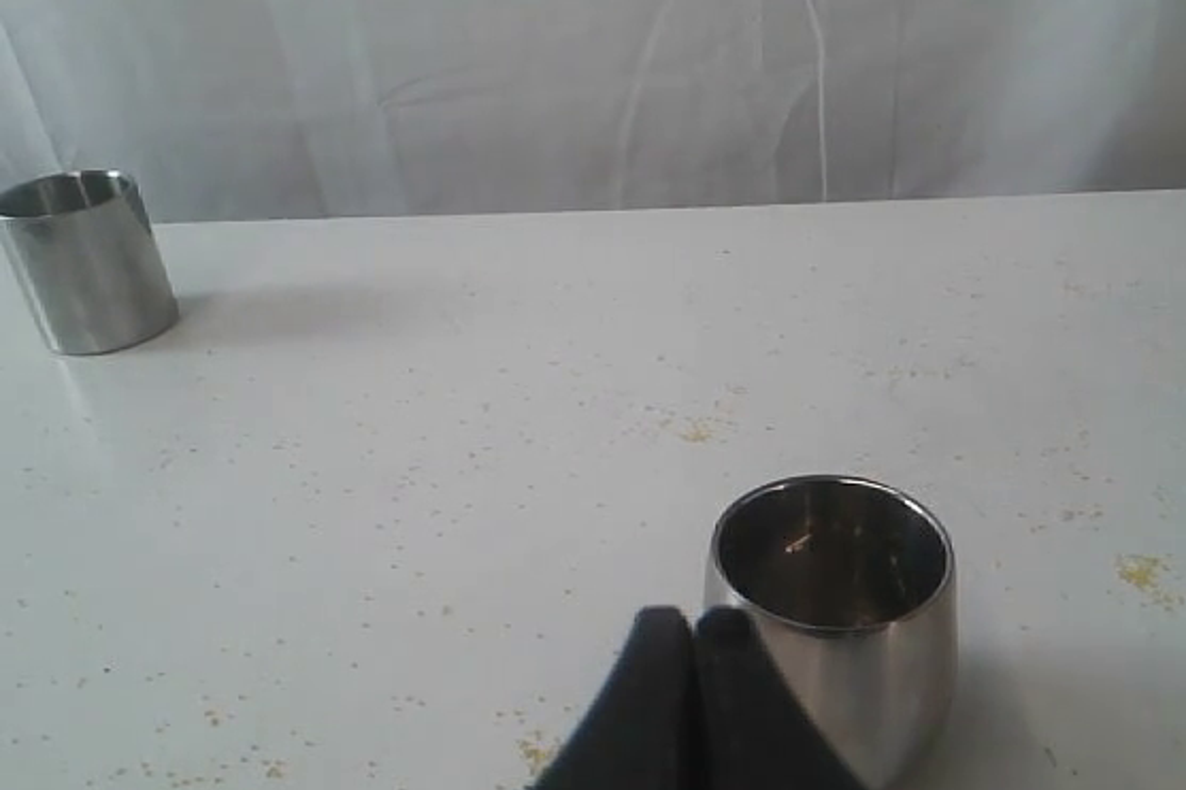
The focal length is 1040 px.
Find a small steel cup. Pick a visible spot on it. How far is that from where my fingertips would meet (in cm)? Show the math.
Where the fingertips would meet: at (693, 684), depth: about 12.0 cm
Small steel cup: at (839, 567), depth: about 32.9 cm
Ahead = object depth - fingertip depth = 32.9 - 12.0 = 20.9 cm
Right of the fingertips: about 4.9 cm
Down from the fingertips: about 1.9 cm
Distance = sqrt(ahead^2 + right^2 + down^2) = sqrt(20.9^2 + 4.9^2 + 1.9^2) = 21.6 cm
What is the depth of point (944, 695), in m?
0.307
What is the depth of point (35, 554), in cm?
41.7
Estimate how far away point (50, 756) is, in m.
0.331
